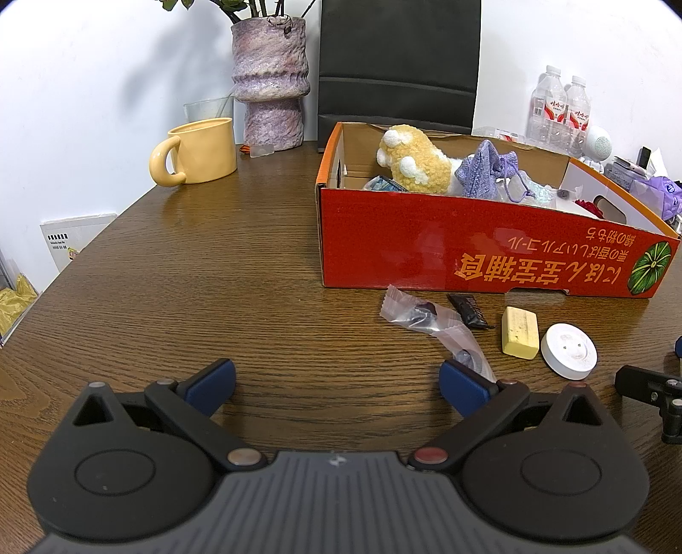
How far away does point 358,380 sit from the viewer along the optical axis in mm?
154

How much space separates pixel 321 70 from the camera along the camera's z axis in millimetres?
404

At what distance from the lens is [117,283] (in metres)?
0.215

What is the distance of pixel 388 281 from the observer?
0.204 meters

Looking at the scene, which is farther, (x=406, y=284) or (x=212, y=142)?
(x=212, y=142)

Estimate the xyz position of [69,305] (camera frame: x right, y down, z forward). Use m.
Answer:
(-0.221, 0.016, 0.192)

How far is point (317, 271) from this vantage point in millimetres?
227

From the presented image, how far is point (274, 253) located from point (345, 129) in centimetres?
19.4

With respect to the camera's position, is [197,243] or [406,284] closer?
[406,284]

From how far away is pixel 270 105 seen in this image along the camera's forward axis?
1.475 ft

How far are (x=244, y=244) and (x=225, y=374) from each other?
0.149 meters

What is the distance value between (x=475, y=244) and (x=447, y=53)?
397 millimetres

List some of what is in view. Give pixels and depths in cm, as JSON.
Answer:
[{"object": "purple vase", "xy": [271, 85], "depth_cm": 41.5}, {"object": "yellow mug", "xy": [199, 151], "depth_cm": 36.1}, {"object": "yellow block", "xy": [520, 332], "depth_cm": 16.1}, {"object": "red cardboard box", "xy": [448, 242], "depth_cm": 18.0}, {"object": "small black wrapper", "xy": [468, 310], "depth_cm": 18.7}, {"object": "plush toy", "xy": [414, 159], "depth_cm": 27.8}]

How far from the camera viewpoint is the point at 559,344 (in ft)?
0.513

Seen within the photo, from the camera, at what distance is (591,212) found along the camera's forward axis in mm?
257

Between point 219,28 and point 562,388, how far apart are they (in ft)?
2.398

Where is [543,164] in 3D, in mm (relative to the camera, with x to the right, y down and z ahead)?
(275, -164, 343)

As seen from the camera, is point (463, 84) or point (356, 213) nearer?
point (356, 213)
